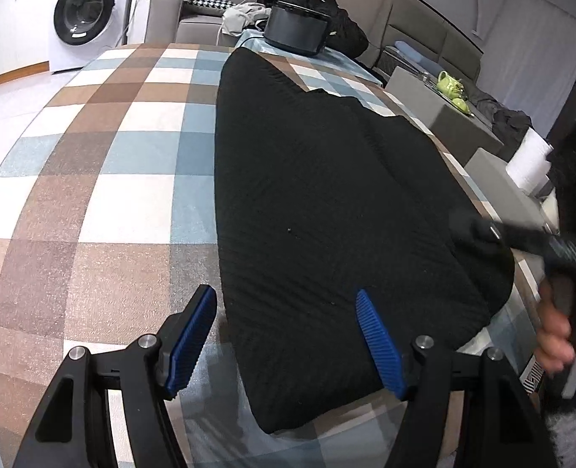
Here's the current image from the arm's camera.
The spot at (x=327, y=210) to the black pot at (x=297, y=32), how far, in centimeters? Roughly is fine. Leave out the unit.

121

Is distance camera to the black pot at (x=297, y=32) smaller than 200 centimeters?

Yes

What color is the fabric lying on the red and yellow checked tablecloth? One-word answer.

Black (the tablecloth's checks are brown, blue and white, not red and yellow)

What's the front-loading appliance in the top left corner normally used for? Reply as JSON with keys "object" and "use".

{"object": "washing machine", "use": "washing clothes"}

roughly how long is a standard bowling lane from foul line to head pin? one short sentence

A standard bowling lane is about 60 feet (18.3 m) from the foul line to the head pin.

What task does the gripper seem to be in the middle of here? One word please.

Folding

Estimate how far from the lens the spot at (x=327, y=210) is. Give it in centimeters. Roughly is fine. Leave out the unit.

22

